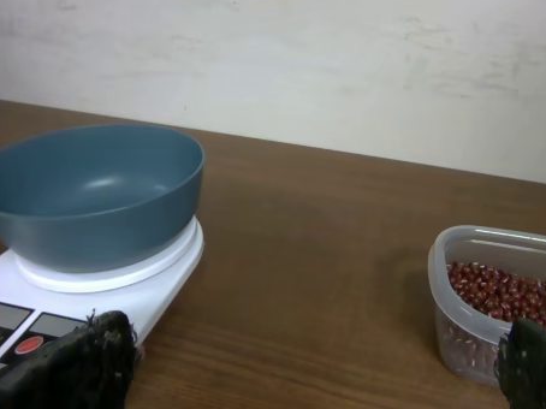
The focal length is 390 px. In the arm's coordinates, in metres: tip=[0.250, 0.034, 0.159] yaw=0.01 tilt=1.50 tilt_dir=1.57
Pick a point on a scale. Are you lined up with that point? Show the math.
Scale: pixel (19, 304)
Spot straight below the gripper: below the image
Offset right in the image ≈ -0.211 m
Offset up in the image ≈ 0.140 m
Image right, in the arm's axes = (cos(yaw), sin(yaw)) = (cos(0.01), sin(0.01)) = (1.000, 0.010)
Image up, in the arm's axes = (-sin(yaw), cos(yaw)) = (-0.010, 1.000)
Move = offset right × image right + offset up × image up = -0.211 × (1.000, 0.010) + 0.140 × (-0.010, 1.000) = (-0.212, 0.138) m
Target = tip + move = (0.250, 0.034) + (-0.212, 0.138) = (0.038, 0.172) m
Length of the move = √((-0.212)² + 0.138²) = 0.253 m
Lined up (within 0.02 m)? 0.253 ≥ 0.02, so no
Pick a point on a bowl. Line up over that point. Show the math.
Bowl: pixel (83, 194)
Spot straight below the gripper: below the image
Offset right in the image ≈ -0.220 m
Offset up in the image ≈ 0.256 m
Image right, in the arm's axes = (cos(yaw), sin(yaw)) = (cos(0.01), sin(0.01)) = (1.000, 0.010)
Image up, in the arm's axes = (-sin(yaw), cos(yaw)) = (-0.010, 1.000)
Move = offset right × image right + offset up × image up = -0.220 × (1.000, 0.010) + 0.256 × (-0.010, 1.000) = (-0.223, 0.254) m
Target = tip + move = (0.250, 0.034) + (-0.223, 0.254) = (0.027, 0.288) m
Length of the move = √((-0.223)² + 0.254²) = 0.338 m
Lined up already (within 0.02 m)? 0.338 ≥ 0.02, so no
